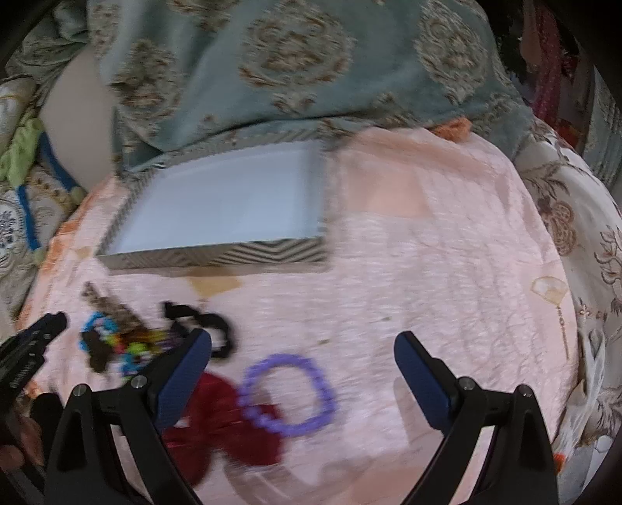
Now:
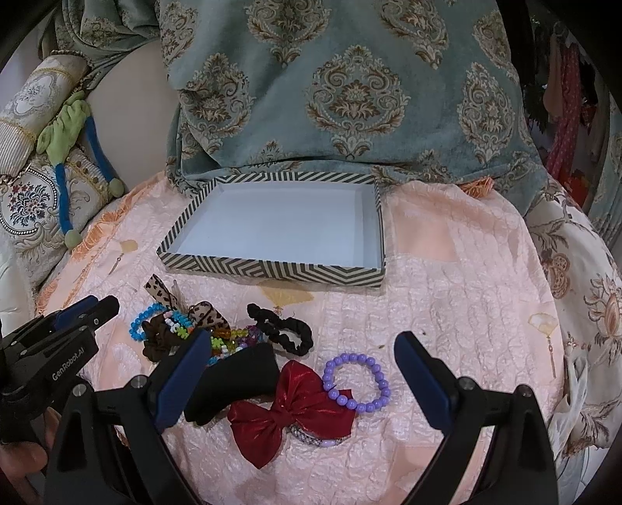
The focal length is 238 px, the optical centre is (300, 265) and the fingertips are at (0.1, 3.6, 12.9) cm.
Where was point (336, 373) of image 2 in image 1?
[262, 382]
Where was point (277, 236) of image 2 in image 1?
[210, 215]
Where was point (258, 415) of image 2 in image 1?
[171, 434]
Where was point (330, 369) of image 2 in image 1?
[252, 377]
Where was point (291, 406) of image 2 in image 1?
[204, 424]
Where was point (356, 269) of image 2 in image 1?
[285, 242]
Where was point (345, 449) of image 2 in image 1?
[280, 477]
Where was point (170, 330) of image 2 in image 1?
[99, 339]
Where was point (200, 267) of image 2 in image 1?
[134, 264]
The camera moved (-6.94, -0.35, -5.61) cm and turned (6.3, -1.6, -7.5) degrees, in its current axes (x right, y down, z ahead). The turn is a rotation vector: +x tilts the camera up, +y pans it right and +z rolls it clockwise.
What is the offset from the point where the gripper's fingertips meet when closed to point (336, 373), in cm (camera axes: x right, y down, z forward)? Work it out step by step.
In image 1: (262, 382)
Lens distortion: too large to triangulate
Depth by eye ≈ 21.3 cm
Right of the camera ≈ 3.5 cm
Down from the camera ≈ 10.6 cm
From the fingertips = (right, down, depth) − fingertips = (3.5, 10.6, 21.3) − (0.1, 3.6, 12.9) = (3.4, 7.0, 8.4) cm
Between the fingers? no
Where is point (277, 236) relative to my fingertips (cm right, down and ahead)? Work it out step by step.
In image 1: (210, 215)
Lens distortion: too large to triangulate
Depth by eye ≈ 36.0 cm
Right of the camera = (x − centre x) × depth ÷ focal length = (277 − 300) × 36.0 ÷ 238 = -3.5 cm
Down from the camera = (y − centre y) × depth ÷ focal length = (236 − 265) × 36.0 ÷ 238 = -4.4 cm
From the fingertips = (right, down, depth) − fingertips = (-3.5, -4.4, 36.0) − (0.1, 3.6, 12.9) = (-3.6, -8.0, 23.1) cm
Between the fingers? no
